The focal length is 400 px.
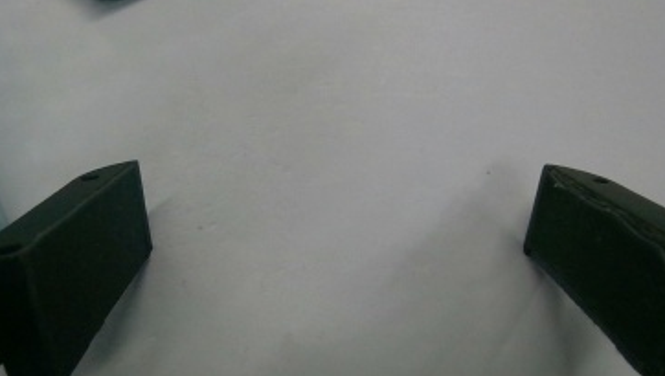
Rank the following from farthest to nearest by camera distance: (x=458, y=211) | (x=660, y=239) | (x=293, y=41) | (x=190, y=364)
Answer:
(x=293, y=41)
(x=458, y=211)
(x=190, y=364)
(x=660, y=239)

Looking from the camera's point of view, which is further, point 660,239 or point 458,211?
point 458,211

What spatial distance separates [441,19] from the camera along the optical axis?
133 mm

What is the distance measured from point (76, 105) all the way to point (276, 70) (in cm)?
5.8

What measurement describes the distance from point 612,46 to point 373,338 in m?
0.123

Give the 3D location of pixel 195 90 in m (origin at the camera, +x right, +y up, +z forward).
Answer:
(-0.040, 0.028, 0.114)

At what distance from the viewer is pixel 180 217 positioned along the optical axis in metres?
0.098

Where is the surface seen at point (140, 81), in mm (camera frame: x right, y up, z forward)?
(-56, 31, 114)

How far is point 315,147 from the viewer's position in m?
0.109

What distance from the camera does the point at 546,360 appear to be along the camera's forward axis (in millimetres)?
91

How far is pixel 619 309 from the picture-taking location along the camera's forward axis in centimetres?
6.6

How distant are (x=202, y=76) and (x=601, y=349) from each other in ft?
0.407

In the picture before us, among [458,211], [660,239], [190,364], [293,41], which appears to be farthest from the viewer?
[293,41]

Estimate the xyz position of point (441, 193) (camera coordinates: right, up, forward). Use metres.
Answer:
(0.029, -0.001, 0.106)

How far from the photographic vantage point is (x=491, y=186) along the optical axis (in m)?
0.109

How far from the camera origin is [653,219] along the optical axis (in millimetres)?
64

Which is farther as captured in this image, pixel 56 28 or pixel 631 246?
pixel 56 28

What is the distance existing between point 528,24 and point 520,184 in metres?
0.061

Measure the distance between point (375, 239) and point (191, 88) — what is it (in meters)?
0.068

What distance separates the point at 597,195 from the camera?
7.1 cm

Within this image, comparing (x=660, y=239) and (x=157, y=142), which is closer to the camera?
(x=660, y=239)

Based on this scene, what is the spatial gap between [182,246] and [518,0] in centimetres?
13.5

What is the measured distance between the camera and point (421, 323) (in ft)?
0.302
